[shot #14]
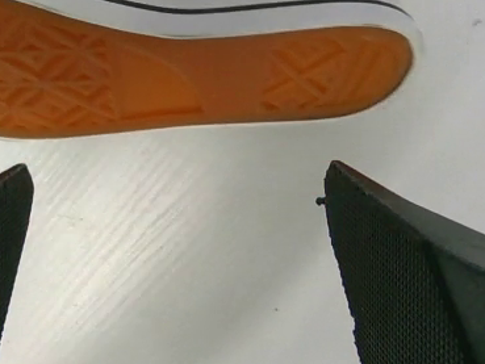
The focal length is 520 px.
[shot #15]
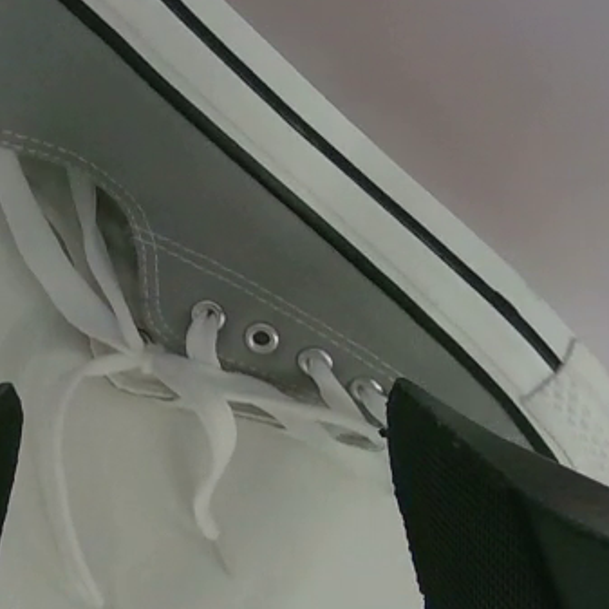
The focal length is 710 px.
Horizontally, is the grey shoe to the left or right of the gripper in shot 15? left
